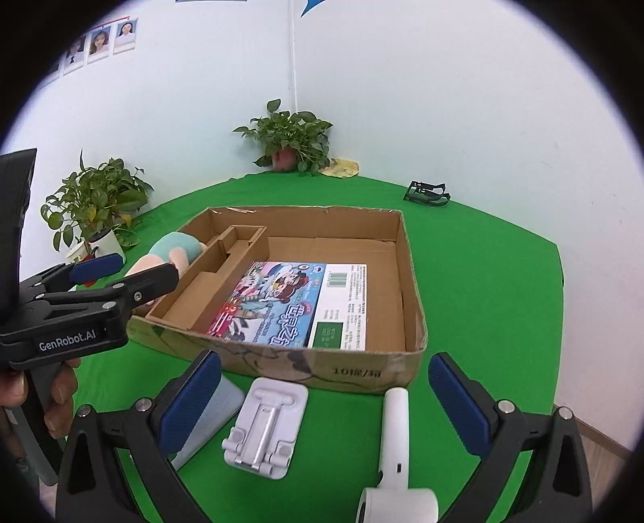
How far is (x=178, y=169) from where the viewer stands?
0.90 metres

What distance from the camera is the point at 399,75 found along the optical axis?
0.67 meters

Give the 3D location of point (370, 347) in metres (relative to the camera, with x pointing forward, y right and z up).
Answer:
(0.281, 0.055, -0.082)

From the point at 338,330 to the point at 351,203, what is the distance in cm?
55.3

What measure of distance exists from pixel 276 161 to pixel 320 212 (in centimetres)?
82.1

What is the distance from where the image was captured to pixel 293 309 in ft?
0.97

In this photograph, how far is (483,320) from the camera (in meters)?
0.32

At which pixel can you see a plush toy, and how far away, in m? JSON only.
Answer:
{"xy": [176, 251], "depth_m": 0.330}

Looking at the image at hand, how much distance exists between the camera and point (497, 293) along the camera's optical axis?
0.37m

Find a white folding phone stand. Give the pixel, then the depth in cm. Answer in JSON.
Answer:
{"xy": [265, 426], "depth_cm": 19.3}

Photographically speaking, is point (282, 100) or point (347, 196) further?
point (282, 100)

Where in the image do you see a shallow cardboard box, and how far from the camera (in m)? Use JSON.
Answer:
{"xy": [410, 274], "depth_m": 0.300}

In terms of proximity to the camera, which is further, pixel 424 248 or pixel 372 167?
pixel 372 167

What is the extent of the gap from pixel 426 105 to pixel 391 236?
61.5cm

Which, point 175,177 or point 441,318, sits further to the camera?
point 175,177

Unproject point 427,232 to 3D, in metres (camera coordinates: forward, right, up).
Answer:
(0.561, 0.252, 0.113)

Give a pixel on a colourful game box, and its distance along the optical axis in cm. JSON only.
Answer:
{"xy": [298, 305], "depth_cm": 30.3}

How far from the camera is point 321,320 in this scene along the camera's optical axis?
0.907 ft

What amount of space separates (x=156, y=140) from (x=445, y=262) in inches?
45.47

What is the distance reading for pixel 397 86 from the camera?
27.52 inches

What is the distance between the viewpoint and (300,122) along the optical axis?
3.334 ft
